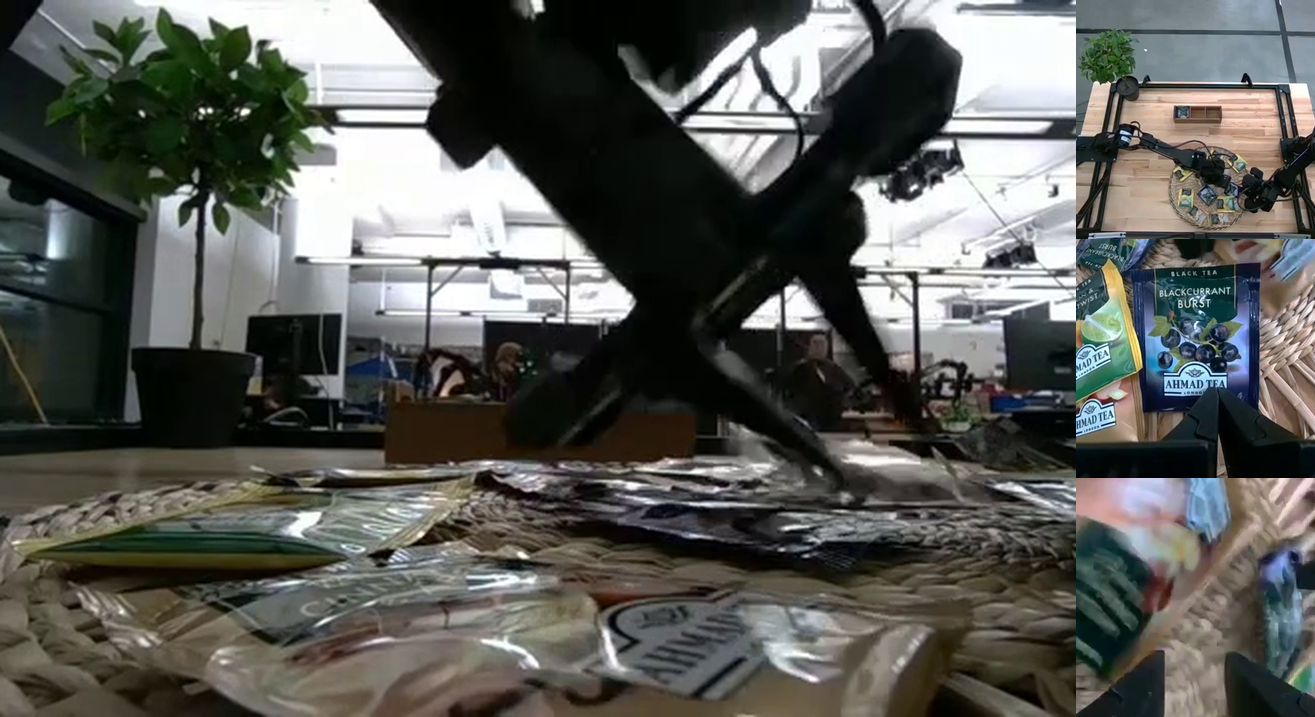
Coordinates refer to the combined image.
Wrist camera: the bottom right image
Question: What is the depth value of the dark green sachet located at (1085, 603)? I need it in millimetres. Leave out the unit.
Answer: 85

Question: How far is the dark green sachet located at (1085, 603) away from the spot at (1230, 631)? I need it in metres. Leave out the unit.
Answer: 0.071

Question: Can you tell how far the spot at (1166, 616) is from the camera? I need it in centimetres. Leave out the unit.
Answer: 10.9

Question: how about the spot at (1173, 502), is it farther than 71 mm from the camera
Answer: yes

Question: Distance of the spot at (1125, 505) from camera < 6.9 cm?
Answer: no

